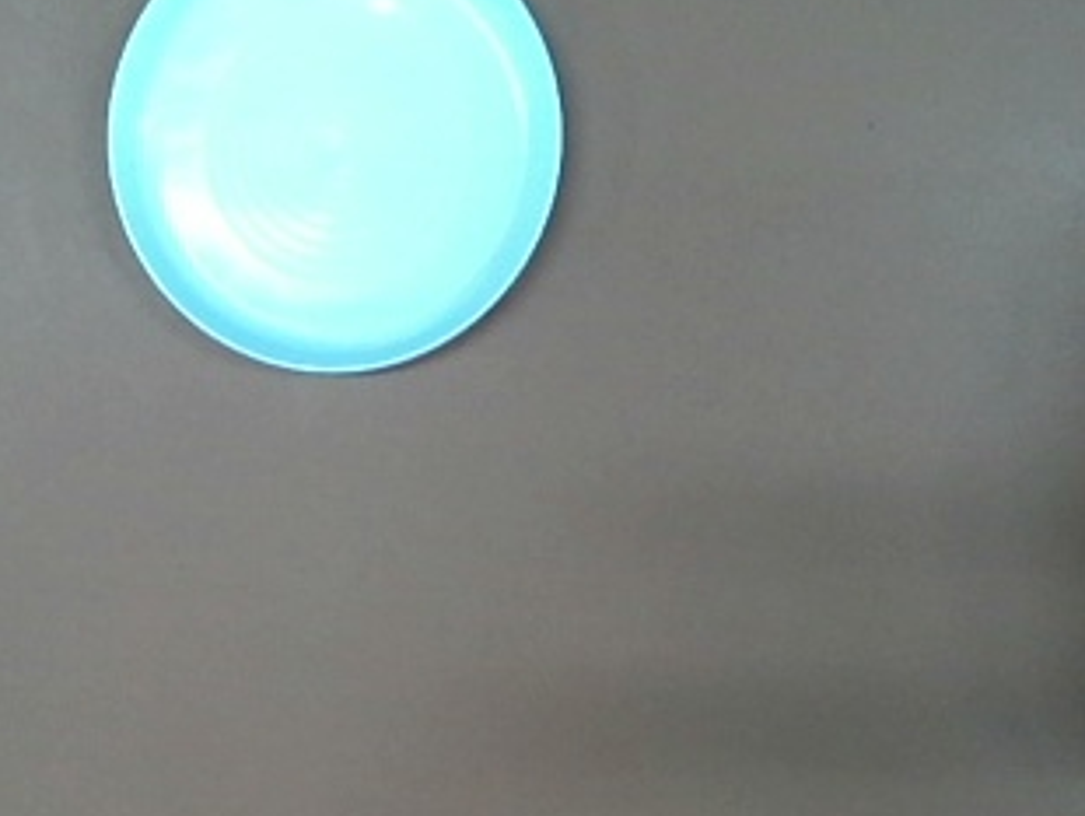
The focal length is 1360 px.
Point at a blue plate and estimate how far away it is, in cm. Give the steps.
Pixel: (334, 89)
Edges: (110, 136), (561, 136)
Span in the image = 561 - 110 = 451 px
Real span ~ 18.5 cm
Depth = focal length * real span / span in the image = 1360 * 18.5 / 451 = 55.8 cm
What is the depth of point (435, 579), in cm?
59.6
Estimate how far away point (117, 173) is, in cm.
55.7
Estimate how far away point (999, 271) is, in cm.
55.9
